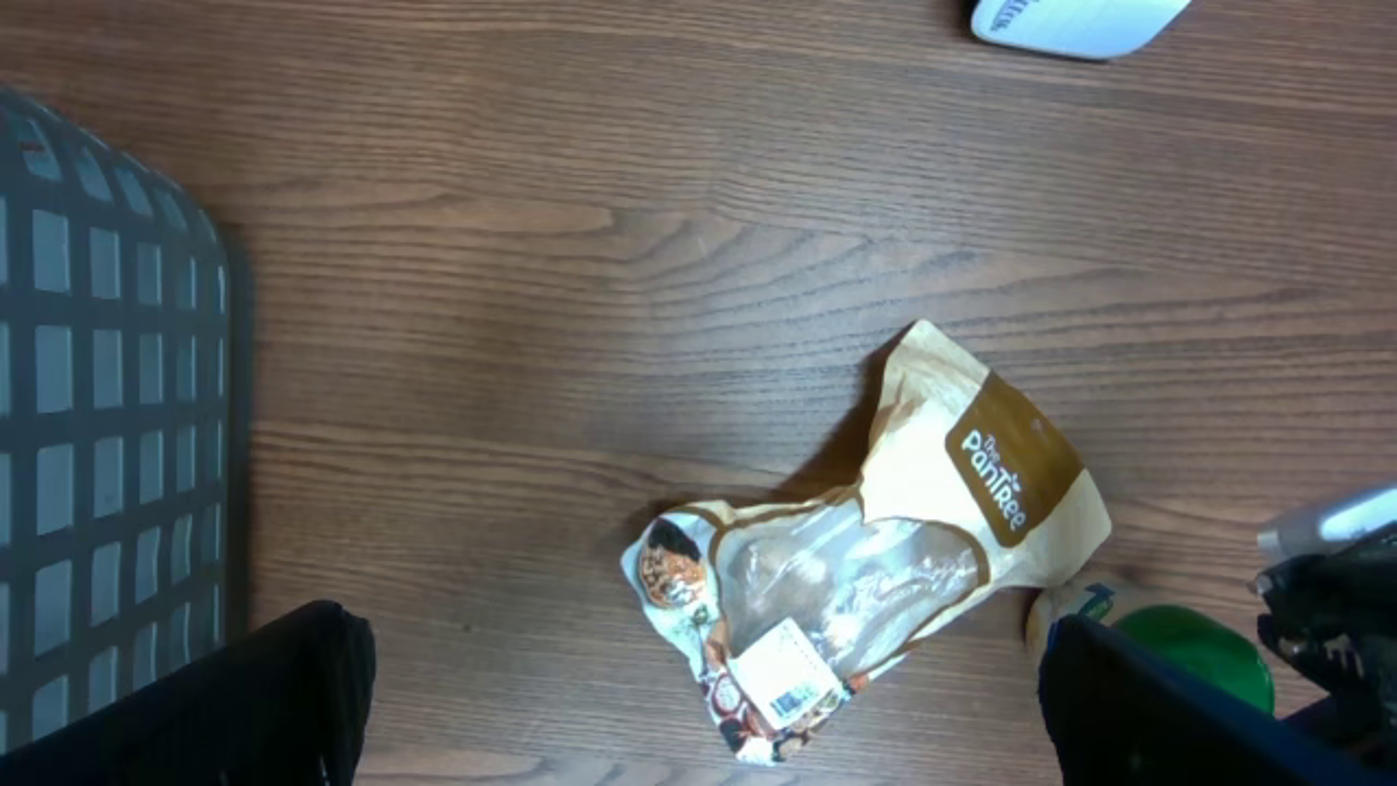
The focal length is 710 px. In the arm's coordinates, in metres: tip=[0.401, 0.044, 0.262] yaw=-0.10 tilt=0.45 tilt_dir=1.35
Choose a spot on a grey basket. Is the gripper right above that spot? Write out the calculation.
Grey basket: pixel (123, 424)
Going straight down, the gripper lands at: (670, 455)
Offset right in the picture ≈ -0.188 m
Offset up in the picture ≈ 0.021 m
Picture right, in the arm's axes = (cos(yaw), sin(yaw)) = (cos(-0.10), sin(-0.10)) = (0.995, -0.100)
Picture up, in the arm's axes = (-sin(yaw), cos(yaw)) = (0.100, 0.995)
Move = offset right · picture right + offset up · picture up = -0.188 · (0.995, -0.100) + 0.021 · (0.100, 0.995) = (-0.185, 0.040) m
Target = tip + move = (0.401, 0.044) + (-0.185, 0.040) = (0.216, 0.084) m
Distance to move = √((-0.185)² + 0.040²) = 0.189 m
Lined up (within 0.02 m)? 0.189 ≥ 0.02, so no
